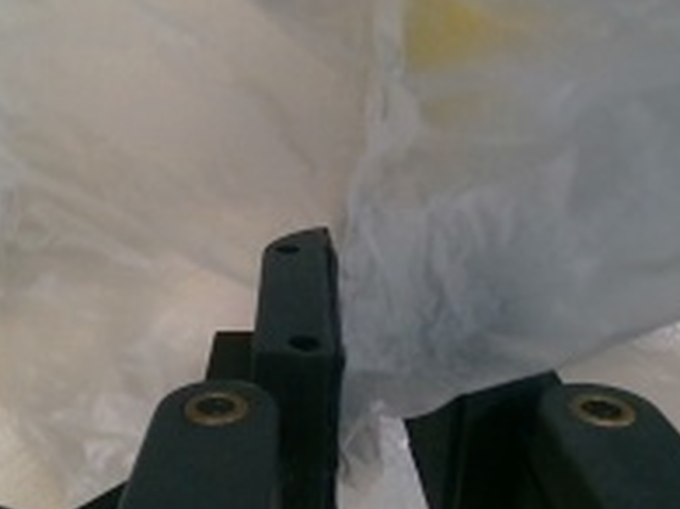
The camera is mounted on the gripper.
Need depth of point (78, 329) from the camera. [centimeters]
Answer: 17.4 centimeters
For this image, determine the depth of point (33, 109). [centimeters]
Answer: 19.3 centimeters
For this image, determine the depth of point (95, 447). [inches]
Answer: 6.4 inches
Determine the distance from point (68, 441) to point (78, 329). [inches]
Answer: 1.0 inches
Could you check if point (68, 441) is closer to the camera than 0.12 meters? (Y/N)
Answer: N
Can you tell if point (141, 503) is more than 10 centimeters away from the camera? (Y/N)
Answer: N
